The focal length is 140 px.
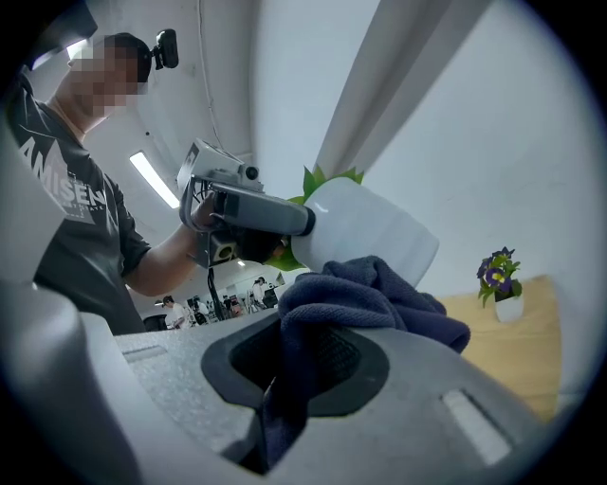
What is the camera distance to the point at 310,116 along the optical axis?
1.646 ft

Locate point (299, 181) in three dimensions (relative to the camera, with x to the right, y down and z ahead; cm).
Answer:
(-1.3, -35.8, 84.2)

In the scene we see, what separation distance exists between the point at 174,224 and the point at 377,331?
4.305 metres

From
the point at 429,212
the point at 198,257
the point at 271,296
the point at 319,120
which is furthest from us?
the point at 271,296

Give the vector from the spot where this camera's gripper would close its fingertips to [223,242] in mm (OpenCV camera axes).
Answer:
(-81, -50, 43)

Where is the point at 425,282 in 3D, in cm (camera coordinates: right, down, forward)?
(49.0, 17.1, 44.9)

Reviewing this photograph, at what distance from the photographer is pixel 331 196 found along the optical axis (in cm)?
12.3

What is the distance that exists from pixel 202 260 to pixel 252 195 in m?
0.113

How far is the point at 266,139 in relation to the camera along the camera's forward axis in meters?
1.148

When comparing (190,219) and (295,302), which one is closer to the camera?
(295,302)

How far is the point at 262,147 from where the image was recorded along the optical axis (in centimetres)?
138.2

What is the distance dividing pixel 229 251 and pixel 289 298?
112 mm

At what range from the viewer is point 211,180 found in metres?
0.129

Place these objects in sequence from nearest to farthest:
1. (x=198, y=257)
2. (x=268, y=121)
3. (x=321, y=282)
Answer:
(x=321, y=282) → (x=198, y=257) → (x=268, y=121)

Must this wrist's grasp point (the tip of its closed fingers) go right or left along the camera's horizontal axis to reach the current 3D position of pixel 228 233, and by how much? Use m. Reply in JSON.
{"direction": "left", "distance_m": 0.080}

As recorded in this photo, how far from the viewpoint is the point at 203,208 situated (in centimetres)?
13.5

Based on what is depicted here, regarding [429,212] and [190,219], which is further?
[429,212]

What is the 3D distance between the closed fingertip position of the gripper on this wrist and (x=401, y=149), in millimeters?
566

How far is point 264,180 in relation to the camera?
1820 millimetres

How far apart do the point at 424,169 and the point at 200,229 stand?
57.1 cm

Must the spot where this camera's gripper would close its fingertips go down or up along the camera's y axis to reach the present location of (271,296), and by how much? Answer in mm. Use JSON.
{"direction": "down", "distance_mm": 1161}

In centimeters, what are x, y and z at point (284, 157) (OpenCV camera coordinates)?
(-12.2, -58.3, 93.3)

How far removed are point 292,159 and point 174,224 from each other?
3.739 metres

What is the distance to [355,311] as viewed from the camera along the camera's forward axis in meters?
0.072

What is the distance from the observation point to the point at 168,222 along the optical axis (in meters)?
2.710

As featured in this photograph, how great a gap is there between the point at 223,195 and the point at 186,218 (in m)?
0.051

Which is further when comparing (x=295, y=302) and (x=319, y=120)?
(x=319, y=120)
